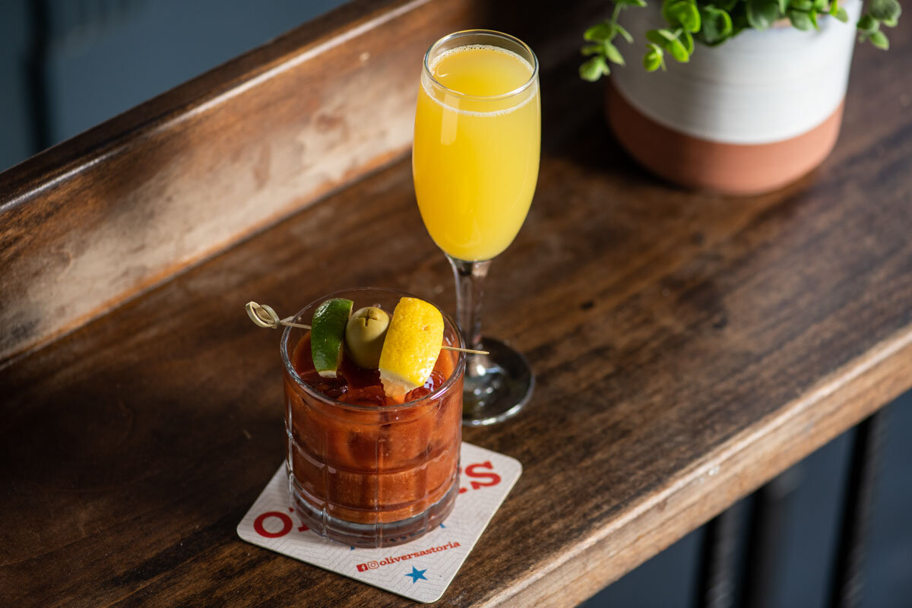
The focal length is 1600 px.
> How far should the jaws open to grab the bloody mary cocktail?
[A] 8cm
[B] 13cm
[A]
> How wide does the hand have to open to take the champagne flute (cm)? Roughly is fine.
6cm
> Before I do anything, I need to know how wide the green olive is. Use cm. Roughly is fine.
2cm
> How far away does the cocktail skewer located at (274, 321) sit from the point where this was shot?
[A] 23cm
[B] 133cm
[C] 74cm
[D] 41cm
[C]
